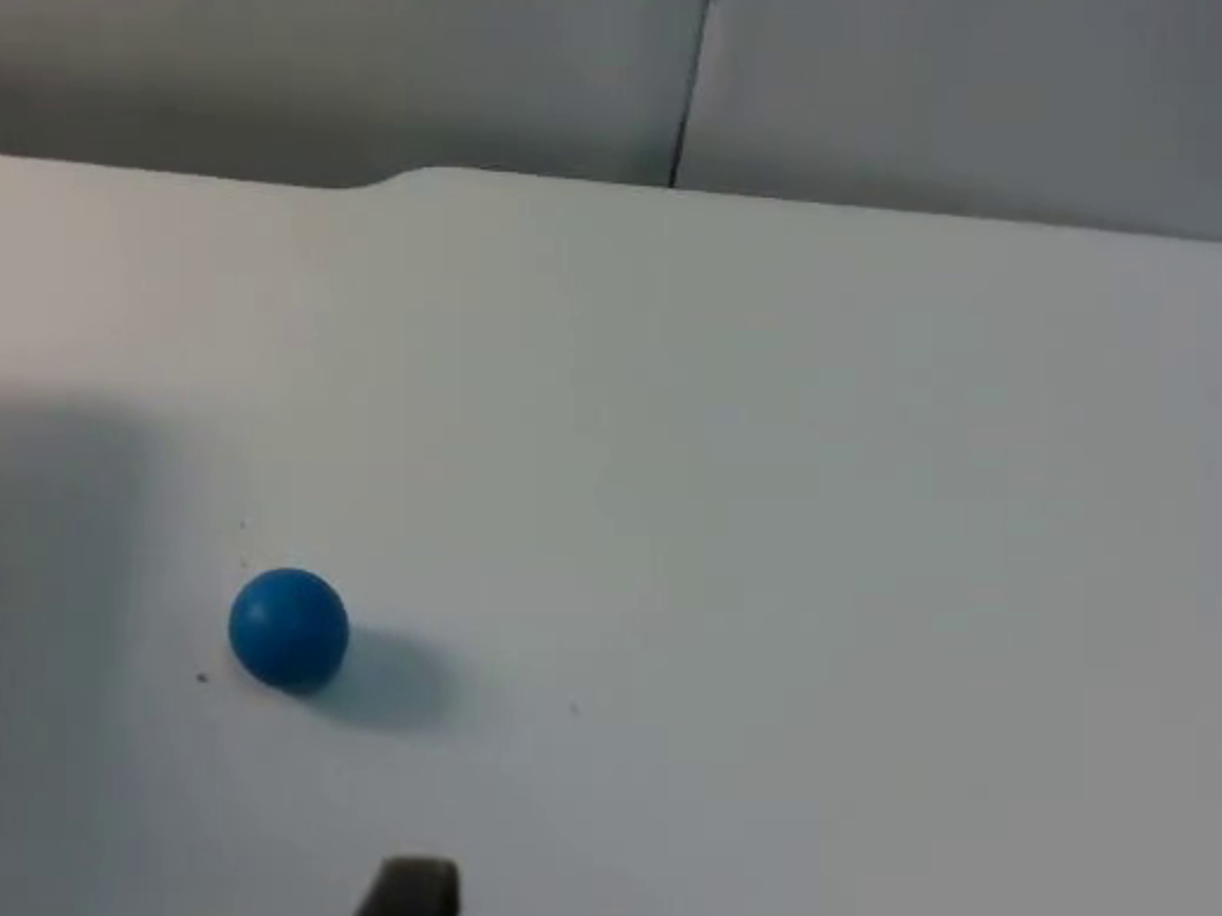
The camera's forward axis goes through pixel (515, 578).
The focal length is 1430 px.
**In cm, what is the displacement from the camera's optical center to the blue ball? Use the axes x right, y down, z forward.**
(-7.9, 1.6, 50.6)

